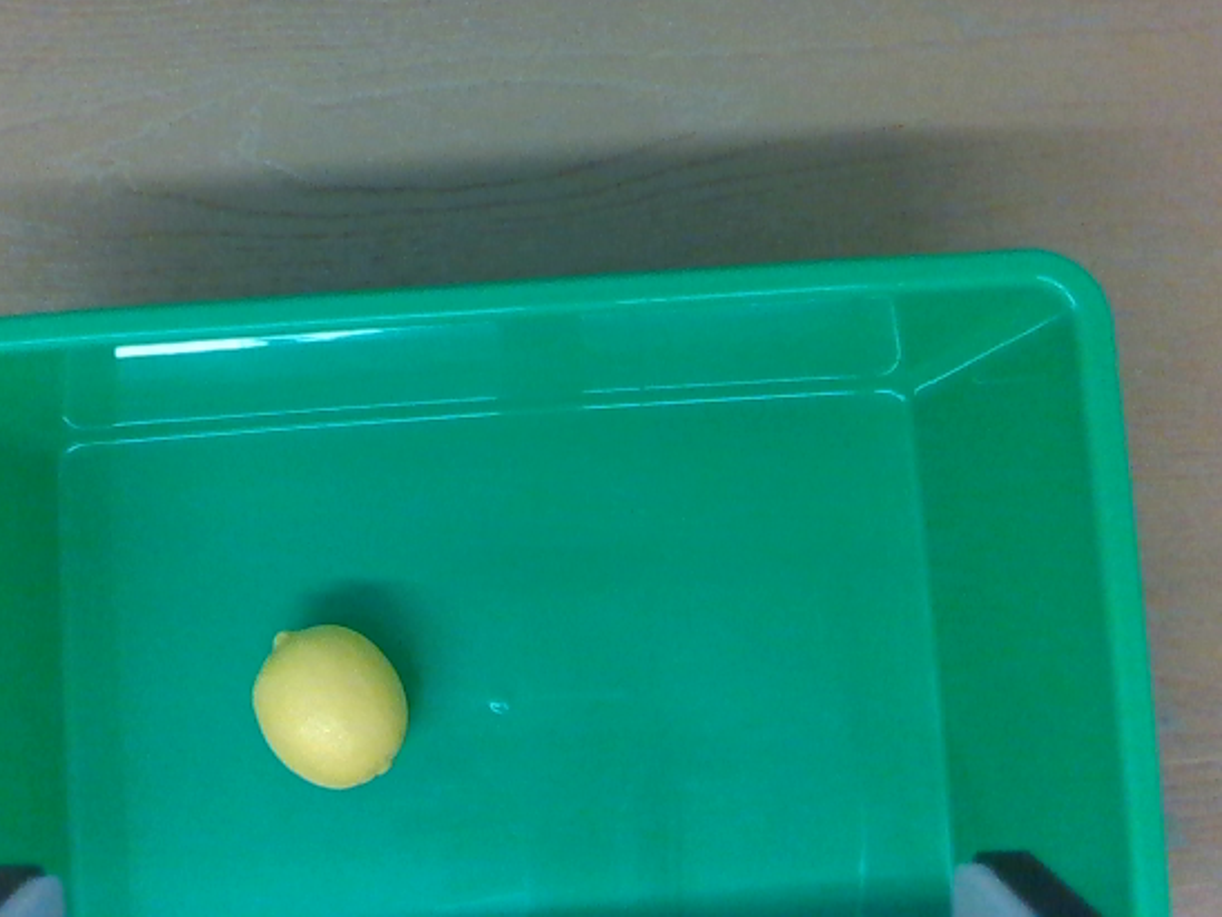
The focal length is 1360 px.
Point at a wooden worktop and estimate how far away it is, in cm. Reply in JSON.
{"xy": [509, 25], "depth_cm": 56.2}
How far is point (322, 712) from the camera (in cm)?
48.7
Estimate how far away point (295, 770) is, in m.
0.498
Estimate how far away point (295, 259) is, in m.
0.561
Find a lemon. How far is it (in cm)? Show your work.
Position in the image: (331, 708)
Endpoints: (259, 670), (403, 742)
Apparent size = √((403 - 259)² + (742 - 670)²) = 161 px
Actual size ≈ 5.9 cm
Depth = focal length · actual size / apparent size = 1360 · 5.9 / 161 = 49.8 cm
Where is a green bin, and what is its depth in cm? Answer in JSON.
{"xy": [464, 304], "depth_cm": 42.2}
